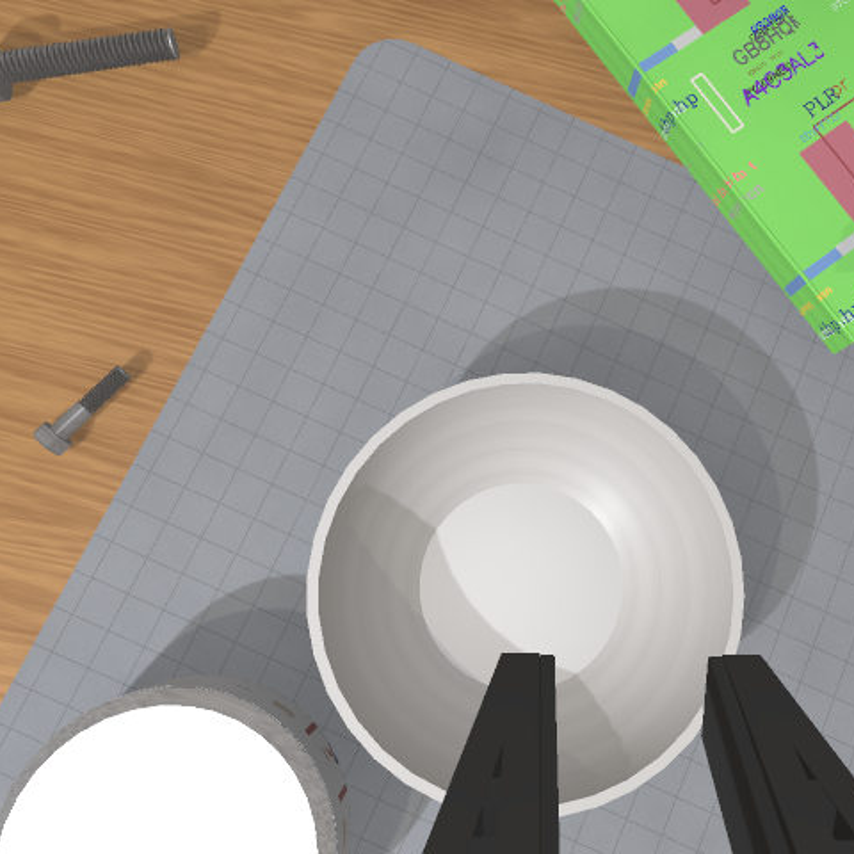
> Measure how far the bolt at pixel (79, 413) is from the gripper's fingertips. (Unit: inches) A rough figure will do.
~9 inches
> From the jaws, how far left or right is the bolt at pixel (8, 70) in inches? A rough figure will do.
Left: 7 inches
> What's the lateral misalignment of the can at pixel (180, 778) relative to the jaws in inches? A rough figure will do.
Left: 4 inches
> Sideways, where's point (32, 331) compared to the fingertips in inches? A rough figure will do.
Left: 7 inches
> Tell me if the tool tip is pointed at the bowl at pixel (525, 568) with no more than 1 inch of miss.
No
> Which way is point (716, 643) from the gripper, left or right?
Right
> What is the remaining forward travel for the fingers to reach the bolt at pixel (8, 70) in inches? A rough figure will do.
~8 inches
